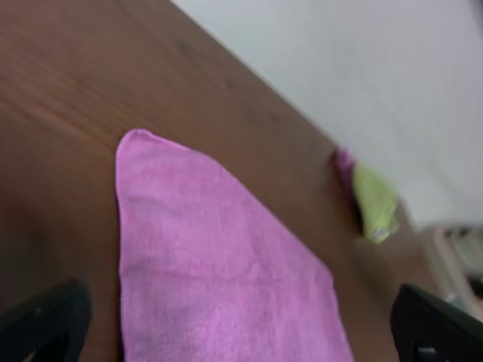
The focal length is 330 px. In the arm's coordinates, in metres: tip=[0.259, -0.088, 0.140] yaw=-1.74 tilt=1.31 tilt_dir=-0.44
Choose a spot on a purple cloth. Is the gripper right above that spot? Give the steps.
Purple cloth: pixel (228, 300)
Where the gripper would land: below the image
Gap right in the image: about 0.134 m
Gap up in the image: about 0.082 m
Image right, in the arm's axes = (cos(yaw), sin(yaw)) = (cos(-1.74), sin(-1.74)) = (-0.168, -0.986)
Image up, in the arm's axes = (-sin(yaw), cos(yaw)) = (0.986, -0.168)
Move = gap right * image right + gap up * image up = 0.134 * (-0.168, -0.986) + 0.082 * (0.986, -0.168) = (0.058, -0.146) m
Target = tip + move = (0.259, -0.088) + (0.058, -0.146) = (0.317, -0.234) m
Length of the move = sqrt(0.058^2 + (-0.146)^2) = 0.157 m
Lined up (within 0.02 m)? 0.157 >= 0.02, so no
